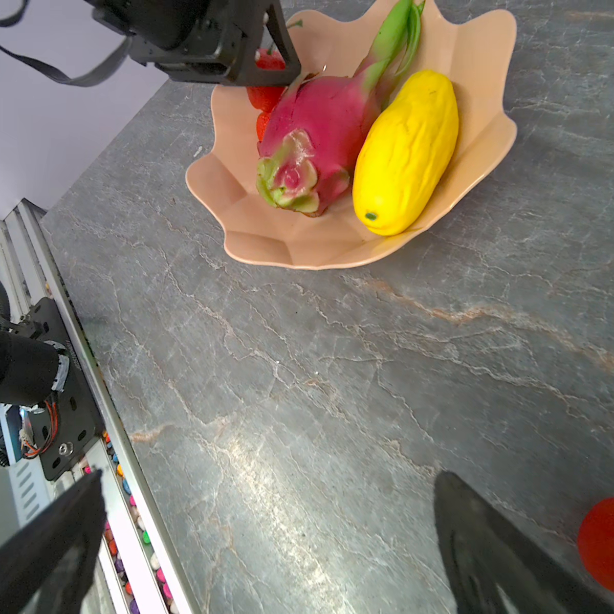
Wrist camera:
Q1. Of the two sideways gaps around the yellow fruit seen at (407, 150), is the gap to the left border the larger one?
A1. yes

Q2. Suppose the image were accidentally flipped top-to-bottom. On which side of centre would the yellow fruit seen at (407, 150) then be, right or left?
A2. right

